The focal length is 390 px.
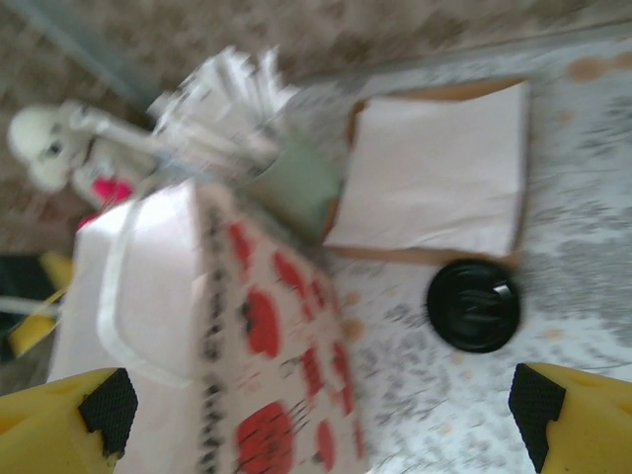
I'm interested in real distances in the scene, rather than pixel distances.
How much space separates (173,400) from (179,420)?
0.011 m

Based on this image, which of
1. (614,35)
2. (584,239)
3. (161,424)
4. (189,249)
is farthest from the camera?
(614,35)

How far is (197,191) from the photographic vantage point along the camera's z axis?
0.269 metres

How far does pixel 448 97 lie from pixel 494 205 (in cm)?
16.3

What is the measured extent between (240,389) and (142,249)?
0.388ft

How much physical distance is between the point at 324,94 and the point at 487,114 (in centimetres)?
29.0

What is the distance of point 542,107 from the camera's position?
453 mm

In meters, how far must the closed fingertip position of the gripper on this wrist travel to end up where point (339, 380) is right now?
0.300

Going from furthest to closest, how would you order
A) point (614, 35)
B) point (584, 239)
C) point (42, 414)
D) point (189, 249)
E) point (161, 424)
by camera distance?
point (614, 35)
point (584, 239)
point (189, 249)
point (161, 424)
point (42, 414)

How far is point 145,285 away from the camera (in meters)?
0.254

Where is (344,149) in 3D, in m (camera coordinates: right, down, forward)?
(0.037, -0.128, 0.566)

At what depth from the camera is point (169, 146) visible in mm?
377

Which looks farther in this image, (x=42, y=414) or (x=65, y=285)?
(x=65, y=285)

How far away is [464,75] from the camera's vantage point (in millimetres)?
522

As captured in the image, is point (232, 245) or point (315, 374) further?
point (315, 374)

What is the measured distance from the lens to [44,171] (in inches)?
26.30

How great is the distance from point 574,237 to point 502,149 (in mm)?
114

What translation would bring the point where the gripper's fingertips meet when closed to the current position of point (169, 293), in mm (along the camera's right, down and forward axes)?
(-95, 0, 149)

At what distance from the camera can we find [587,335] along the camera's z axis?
0.348m

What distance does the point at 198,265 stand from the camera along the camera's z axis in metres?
0.239

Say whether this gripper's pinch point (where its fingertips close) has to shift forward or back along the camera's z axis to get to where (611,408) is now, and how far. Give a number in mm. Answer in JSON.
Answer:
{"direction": "back", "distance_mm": 25}

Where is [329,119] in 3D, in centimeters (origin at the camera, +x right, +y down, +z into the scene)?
(1.6, -18.3, 60.4)

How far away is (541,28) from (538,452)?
0.579 metres

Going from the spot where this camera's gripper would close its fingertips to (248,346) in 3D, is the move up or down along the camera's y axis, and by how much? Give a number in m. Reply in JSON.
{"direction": "down", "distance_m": 0.039}

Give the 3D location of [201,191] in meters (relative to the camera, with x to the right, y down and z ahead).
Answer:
(-0.083, -0.032, 0.274)

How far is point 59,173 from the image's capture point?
680 millimetres

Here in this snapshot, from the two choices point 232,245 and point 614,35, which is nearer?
point 232,245
